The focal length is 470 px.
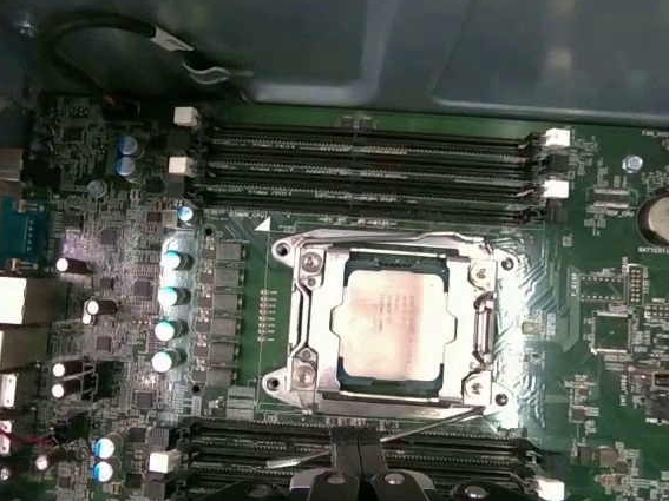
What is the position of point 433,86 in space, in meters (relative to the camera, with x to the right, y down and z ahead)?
(0.038, -0.063, 0.182)

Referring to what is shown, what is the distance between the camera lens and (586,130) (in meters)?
0.203

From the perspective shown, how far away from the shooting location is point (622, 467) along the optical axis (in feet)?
0.618

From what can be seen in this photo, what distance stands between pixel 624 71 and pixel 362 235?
11.0 cm

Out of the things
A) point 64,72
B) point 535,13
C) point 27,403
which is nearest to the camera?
point 535,13

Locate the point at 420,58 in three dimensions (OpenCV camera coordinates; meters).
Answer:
(0.030, -0.066, 0.163)

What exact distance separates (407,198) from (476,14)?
0.078 meters

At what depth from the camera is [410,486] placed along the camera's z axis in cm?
10.6

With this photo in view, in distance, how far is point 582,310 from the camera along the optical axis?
0.196 metres

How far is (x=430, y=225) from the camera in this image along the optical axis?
197 millimetres

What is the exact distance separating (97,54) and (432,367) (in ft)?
0.563

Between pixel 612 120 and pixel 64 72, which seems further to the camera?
pixel 612 120

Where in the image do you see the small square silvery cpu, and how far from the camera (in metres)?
[391,324], 0.186 metres

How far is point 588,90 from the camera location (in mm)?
178

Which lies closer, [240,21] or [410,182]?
[240,21]

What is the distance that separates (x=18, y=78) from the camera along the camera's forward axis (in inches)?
6.11

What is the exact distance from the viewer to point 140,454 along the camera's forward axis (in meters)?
0.188

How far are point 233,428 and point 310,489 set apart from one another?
9.3 centimetres
